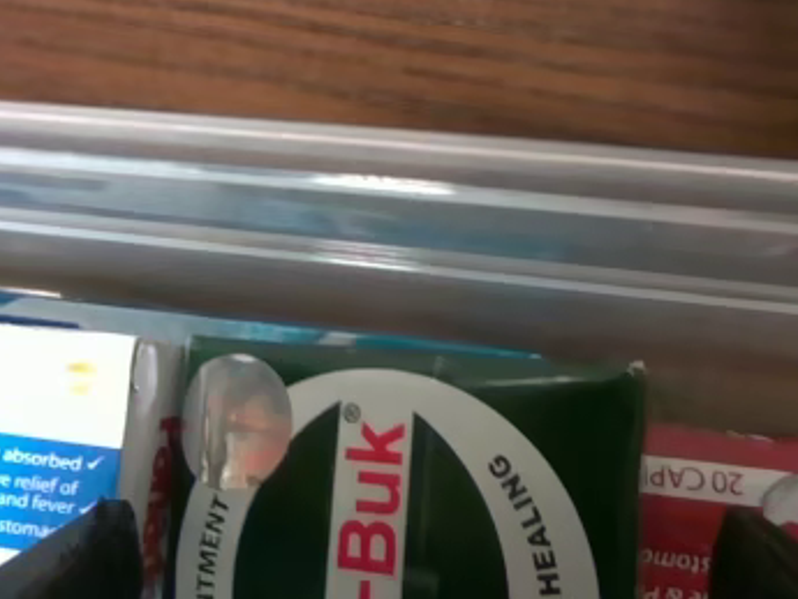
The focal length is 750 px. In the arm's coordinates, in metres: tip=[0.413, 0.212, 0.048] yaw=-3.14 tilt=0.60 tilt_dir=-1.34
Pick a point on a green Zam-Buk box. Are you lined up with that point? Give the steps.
Green Zam-Buk box: pixel (408, 567)
Where the gripper would land if lowered vertically: (421, 566)
Gap right in the image ≈ 0.000 m
Gap up in the image ≈ 0.002 m
Image right, in the arm's axes = (cos(yaw), sin(yaw)) = (cos(-3.14), sin(-3.14)) = (-1.000, -0.002)
Image up, in the arm's axes = (-sin(yaw), cos(yaw)) = (0.002, -1.000)
Move = gap right · image right + gap up · image up = 0.000 · (-1.000, -0.002) + 0.002 · (0.002, -1.000) = (0.000, -0.002) m
New position = tip + move = (0.413, 0.212) + (0.000, -0.002) = (0.413, 0.210) m
Distance to move = √(0.000² + (-0.002)²) = 0.002 m
Lined up (within 0.02 m)? 0.002 < 0.02, so yes
